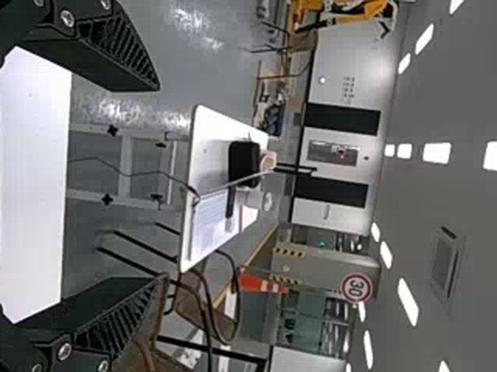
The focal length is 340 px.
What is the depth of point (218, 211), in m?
1.453
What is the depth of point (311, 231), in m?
9.996
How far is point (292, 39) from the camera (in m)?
4.220
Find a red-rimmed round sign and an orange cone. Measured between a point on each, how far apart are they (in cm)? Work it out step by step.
Red-rimmed round sign: pixel (356, 287), depth ≈ 482.0 cm
Orange cone: pixel (261, 284), depth ≈ 479.1 cm
Offset across the image ≈ 135.9 cm
Depth offset = 482.0 - 479.1 = 2.9 cm
Straight-line distance = √(offset across the image² + depth offset²) = √(135.9² + 2.9²) = 135.9 cm
